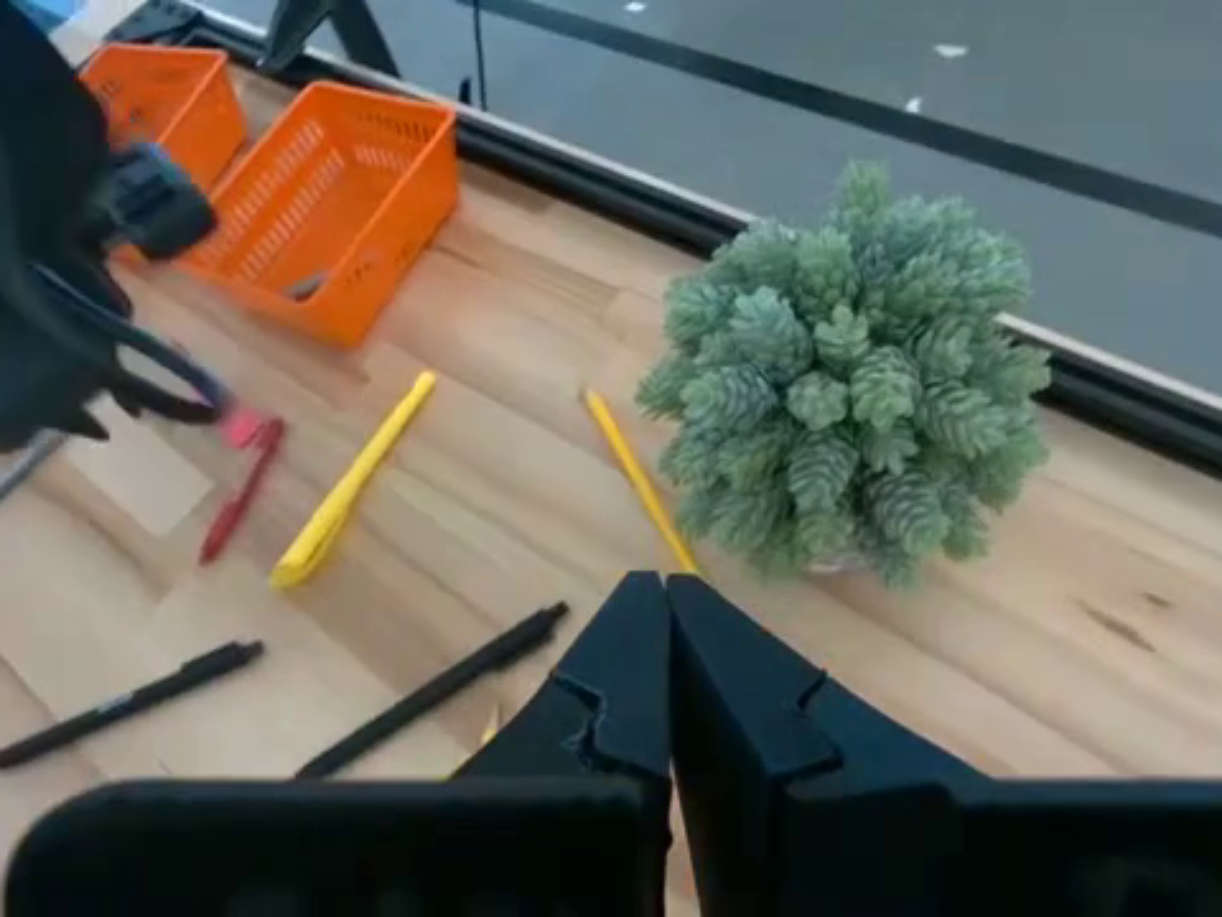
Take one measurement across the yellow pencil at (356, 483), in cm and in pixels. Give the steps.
True size: about 13.2 cm
Edge pixels: (281, 586), (434, 379)
Size in the image = sqrt((434 - 281)^2 + (586 - 379)^2) = 257 px
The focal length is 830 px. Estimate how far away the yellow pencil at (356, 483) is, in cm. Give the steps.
Depth = focal length * true size / size in the image = 830 * 13.2 / 257 = 42.6 cm
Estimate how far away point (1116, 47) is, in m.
1.566
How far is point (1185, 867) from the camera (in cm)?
3.6
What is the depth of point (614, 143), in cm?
170.1
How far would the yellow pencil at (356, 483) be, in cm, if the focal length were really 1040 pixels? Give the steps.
Depth = focal length * true size / size in the image = 1040 * 13.2 / 257 = 53.4 cm
